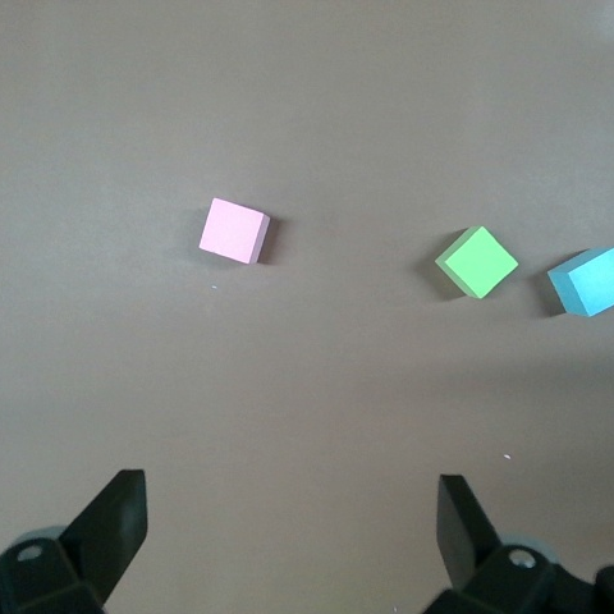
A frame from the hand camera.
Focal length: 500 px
The real-world width of the green cube is close to 7 cm.
Straight-line distance, the sky blue block near (594, 280) to the green cube near (477, 262): 14 cm.
